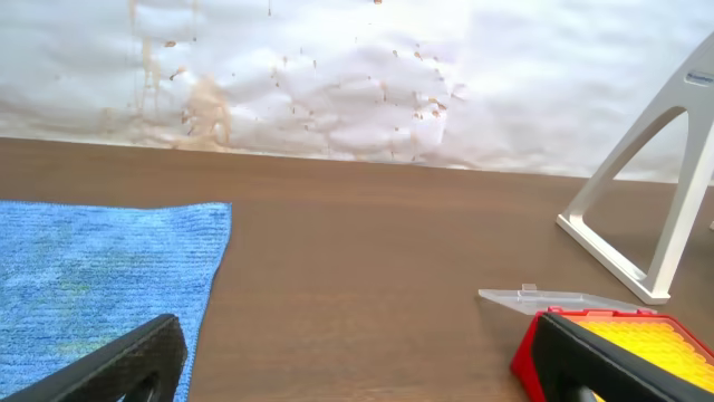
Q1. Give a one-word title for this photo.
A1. Workspace

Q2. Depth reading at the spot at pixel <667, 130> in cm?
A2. 68.9

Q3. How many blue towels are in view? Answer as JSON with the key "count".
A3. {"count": 1}

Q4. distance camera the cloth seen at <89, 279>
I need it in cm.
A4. 31.2

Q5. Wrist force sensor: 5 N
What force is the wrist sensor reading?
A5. 5 N

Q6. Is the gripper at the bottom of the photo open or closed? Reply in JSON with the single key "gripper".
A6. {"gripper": "open"}

